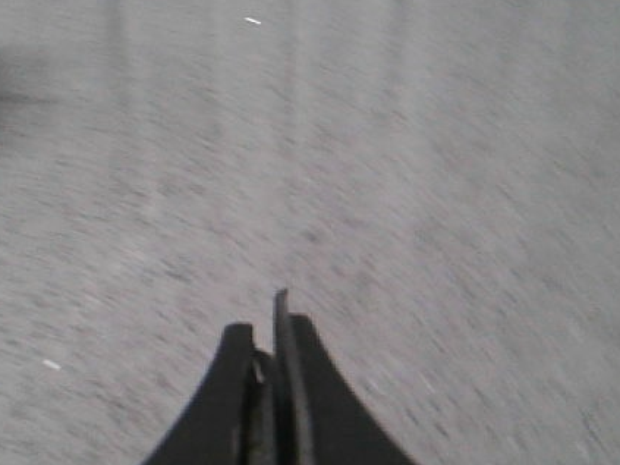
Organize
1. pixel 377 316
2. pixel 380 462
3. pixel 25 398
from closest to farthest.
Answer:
pixel 380 462 → pixel 25 398 → pixel 377 316

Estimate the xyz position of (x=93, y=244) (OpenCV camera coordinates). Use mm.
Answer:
(-97, 5, 318)

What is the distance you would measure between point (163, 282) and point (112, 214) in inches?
2.34

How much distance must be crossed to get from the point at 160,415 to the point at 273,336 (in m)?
0.150

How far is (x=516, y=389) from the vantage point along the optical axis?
0.257 m

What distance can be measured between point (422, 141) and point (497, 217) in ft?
0.250

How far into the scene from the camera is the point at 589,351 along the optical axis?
0.273 metres

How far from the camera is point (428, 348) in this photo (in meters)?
0.271

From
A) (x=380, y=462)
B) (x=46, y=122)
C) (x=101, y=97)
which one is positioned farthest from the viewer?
(x=101, y=97)

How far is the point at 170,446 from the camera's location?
80 mm

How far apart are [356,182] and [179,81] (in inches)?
6.48

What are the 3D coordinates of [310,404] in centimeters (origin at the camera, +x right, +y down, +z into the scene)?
(0.0, 2.0, 8.8)

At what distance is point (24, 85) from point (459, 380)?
342mm

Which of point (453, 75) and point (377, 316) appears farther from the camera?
point (453, 75)

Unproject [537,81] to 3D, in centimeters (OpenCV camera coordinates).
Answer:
(14.4, -9.6, 46.6)

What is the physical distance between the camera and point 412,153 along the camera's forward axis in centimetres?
38.8

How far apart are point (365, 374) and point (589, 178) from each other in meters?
0.179

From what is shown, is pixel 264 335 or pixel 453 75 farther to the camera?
pixel 453 75

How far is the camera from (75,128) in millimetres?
407

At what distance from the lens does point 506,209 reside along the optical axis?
34.6 centimetres

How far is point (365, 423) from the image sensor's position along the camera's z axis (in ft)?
0.279

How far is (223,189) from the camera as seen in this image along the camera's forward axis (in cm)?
35.7

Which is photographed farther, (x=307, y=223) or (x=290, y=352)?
(x=307, y=223)
